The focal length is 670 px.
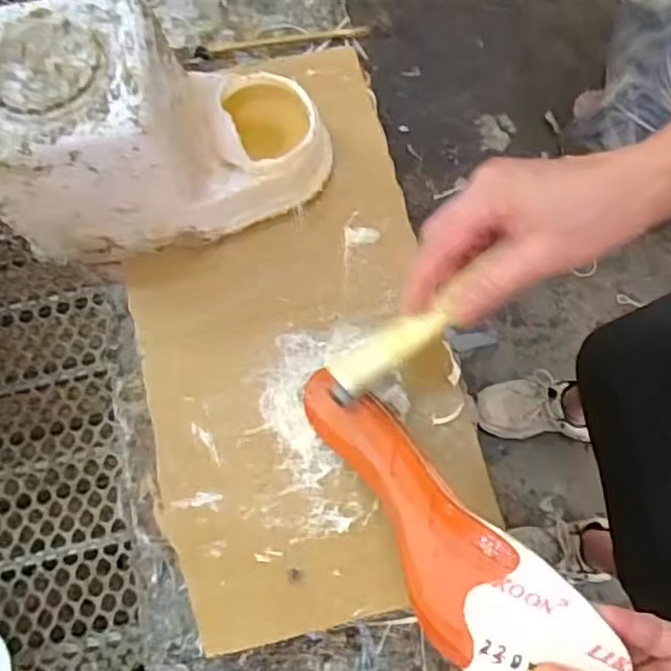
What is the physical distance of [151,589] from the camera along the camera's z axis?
1.494ft

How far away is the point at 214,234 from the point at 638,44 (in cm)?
103.1

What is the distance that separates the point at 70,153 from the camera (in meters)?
0.360

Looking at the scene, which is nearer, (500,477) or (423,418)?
(423,418)

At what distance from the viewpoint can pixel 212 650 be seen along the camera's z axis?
379 mm

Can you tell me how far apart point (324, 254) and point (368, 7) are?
1.193 m

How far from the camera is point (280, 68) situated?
0.492 m

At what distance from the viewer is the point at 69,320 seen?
0.543 m

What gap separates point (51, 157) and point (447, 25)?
1310 mm

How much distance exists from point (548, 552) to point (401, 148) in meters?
0.802

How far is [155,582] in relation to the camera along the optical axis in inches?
17.92

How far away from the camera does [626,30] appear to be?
3.815ft

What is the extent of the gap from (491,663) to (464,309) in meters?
0.174

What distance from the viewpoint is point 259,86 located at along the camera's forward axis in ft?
1.463

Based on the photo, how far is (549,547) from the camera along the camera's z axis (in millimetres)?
1043

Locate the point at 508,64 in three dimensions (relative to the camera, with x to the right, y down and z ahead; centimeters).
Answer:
(38.8, -60.8, 149.4)

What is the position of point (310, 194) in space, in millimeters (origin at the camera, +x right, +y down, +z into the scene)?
(-16, -95, 457)

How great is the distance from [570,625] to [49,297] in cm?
44.9

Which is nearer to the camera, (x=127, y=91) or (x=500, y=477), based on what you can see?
(x=127, y=91)

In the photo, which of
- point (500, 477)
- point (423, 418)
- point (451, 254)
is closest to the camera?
point (451, 254)

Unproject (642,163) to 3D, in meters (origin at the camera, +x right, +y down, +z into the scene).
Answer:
(0.148, -0.083, 0.317)

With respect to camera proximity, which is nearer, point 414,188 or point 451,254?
point 451,254

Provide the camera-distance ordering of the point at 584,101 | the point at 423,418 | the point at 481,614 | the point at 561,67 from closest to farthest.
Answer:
the point at 481,614
the point at 423,418
the point at 584,101
the point at 561,67
